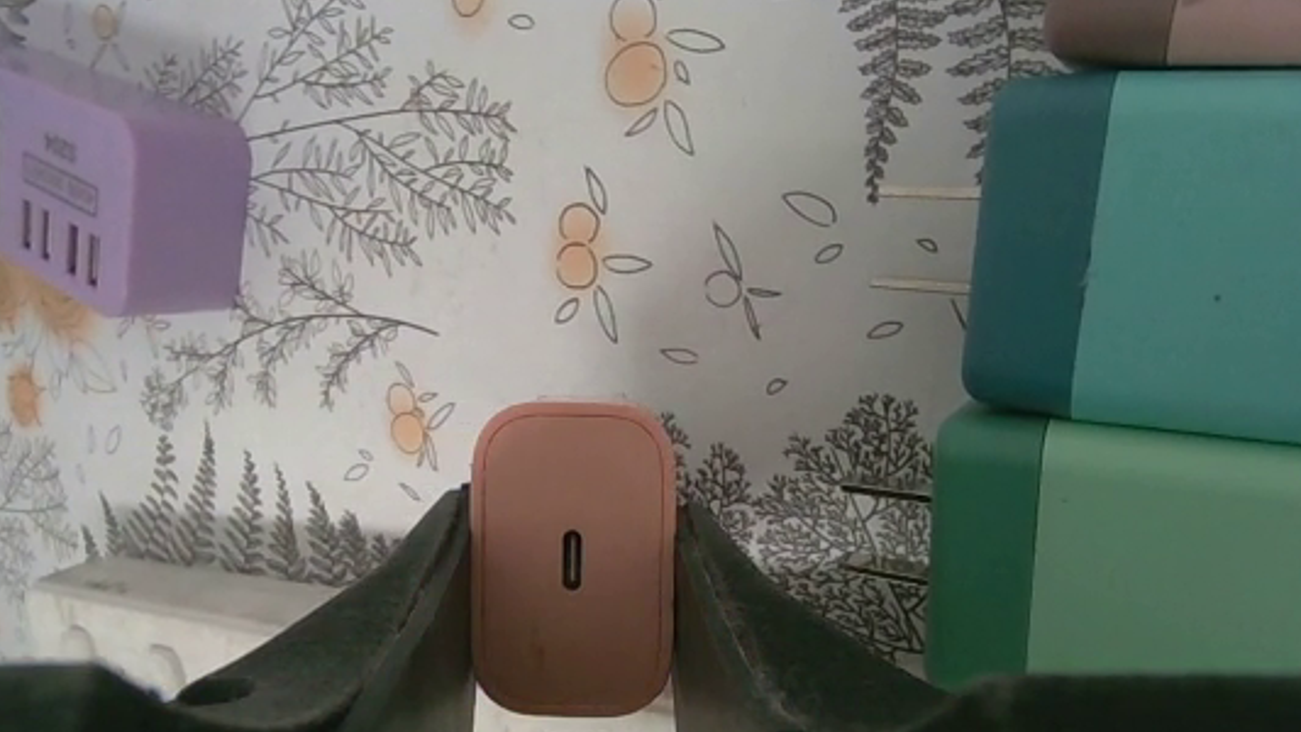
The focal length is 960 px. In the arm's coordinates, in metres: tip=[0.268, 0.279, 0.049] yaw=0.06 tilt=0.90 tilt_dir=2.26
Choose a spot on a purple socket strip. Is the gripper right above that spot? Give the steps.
Purple socket strip: pixel (93, 181)
Where the gripper would land: (698, 473)
Gap right in the image ≈ -0.141 m
Gap up in the image ≈ 0.055 m
Image right, in the arm's axes = (cos(yaw), sin(yaw)) = (cos(0.06), sin(0.06)) = (0.998, 0.060)
Image up, in the arm's axes = (-sin(yaw), cos(yaw)) = (-0.060, 0.998)
Move = gap right × image right + gap up × image up = -0.141 × (0.998, 0.060) + 0.055 × (-0.060, 0.998) = (-0.144, 0.046) m
Target = tip + move = (0.268, 0.279) + (-0.144, 0.046) = (0.124, 0.325) m
Length of the move = √((-0.144)² + 0.046²) = 0.151 m
Lined up (within 0.02 m)? 0.151 ≥ 0.02, so no
